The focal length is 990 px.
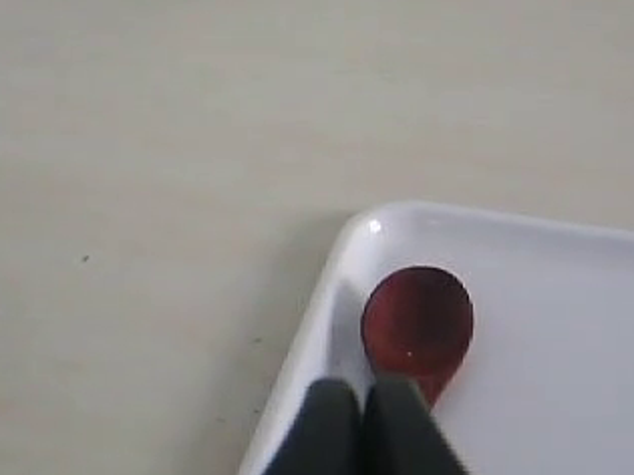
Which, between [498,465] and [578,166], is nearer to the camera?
[498,465]

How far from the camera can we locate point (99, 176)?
0.474 metres

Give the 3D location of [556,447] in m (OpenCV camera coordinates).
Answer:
(0.081, 0.071, 0.338)

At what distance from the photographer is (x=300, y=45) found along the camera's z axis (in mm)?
567

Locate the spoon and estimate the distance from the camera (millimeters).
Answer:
[417, 323], 371 millimeters

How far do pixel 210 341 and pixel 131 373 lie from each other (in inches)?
1.23

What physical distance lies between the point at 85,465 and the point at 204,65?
27.1cm

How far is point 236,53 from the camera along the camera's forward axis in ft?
1.850

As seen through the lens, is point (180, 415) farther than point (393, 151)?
No

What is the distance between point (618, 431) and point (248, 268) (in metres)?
0.161

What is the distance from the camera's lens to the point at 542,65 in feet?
1.767

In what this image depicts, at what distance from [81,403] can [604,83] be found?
317 mm

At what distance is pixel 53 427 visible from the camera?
14.07 inches

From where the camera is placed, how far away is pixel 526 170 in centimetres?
46.4

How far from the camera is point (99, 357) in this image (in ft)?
1.256

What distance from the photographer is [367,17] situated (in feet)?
1.949

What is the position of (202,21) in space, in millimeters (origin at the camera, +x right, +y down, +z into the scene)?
(-69, -131, 597)

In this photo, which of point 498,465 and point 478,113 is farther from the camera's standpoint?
point 478,113
